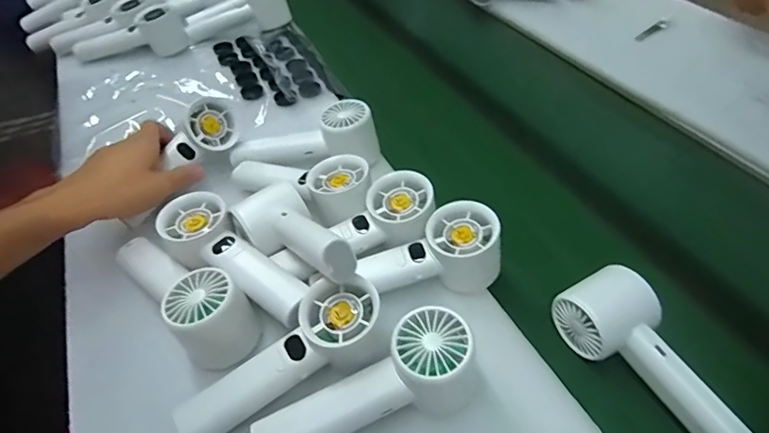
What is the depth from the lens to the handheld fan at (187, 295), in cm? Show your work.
Opposite edges: (139, 236), (234, 364)
Physical span parallel to the image plane ≈ 13.2 cm
Apparent span = √((234 - 139)² + (364 - 236)²) = 159 px
Focal length ≈ 470 px
Depth = focal length × physical span / apparent span = 470 × 13.2 / 159 = 39.0 cm
